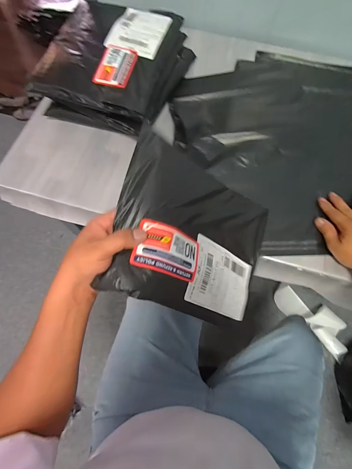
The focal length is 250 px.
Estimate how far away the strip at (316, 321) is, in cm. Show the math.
Edge pixels: (277, 288), (347, 350)
True span ≈ 38.9 cm
Span in the image = √((347 - 277)² + (350 - 288)²) = 94 px
Distance from the camera = focal length · true span / span in the image = 250 · 38.9 / 94 = 103.5 cm
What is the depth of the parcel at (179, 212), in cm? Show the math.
Edge pixels: (148, 125), (95, 290)
True span ≈ 27.1 cm
Span in the image = √((148 - 95)² + (290 - 125)²) = 173 px
Distance from the camera = focal length · true span / span in the image = 250 · 27.1 / 173 = 39.2 cm
